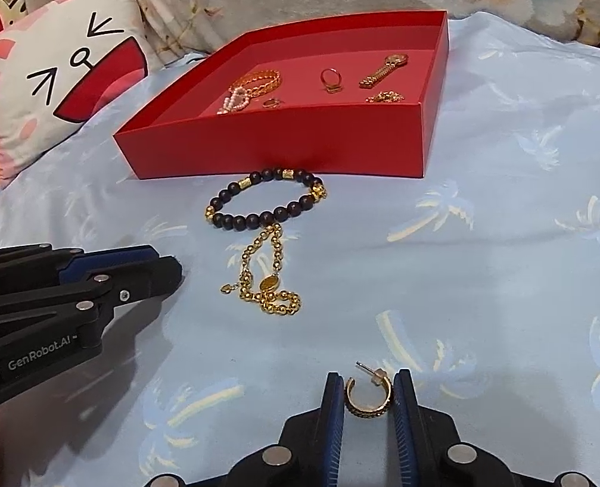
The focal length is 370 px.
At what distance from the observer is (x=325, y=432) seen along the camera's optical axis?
0.083 meters

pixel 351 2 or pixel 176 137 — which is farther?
pixel 351 2

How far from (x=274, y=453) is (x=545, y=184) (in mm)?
204

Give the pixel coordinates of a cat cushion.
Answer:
[64,79]

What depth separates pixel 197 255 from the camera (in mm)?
203

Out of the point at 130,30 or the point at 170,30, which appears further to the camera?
the point at 170,30

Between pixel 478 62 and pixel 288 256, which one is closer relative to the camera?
pixel 288 256

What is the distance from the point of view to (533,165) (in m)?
0.197

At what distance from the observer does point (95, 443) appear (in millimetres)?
129

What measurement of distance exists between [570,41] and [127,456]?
1.919 feet

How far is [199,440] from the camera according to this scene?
12.2cm

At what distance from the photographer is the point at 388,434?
0.108 metres

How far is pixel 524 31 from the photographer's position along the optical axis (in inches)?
13.25

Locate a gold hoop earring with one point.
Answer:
(368, 395)

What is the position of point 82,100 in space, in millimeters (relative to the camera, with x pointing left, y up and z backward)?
(387, 257, -529)

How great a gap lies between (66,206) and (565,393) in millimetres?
410

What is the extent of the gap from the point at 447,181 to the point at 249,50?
33.9cm

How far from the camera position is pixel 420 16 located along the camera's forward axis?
324 millimetres

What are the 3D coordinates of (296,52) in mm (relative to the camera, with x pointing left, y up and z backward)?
(14, 234, -409)
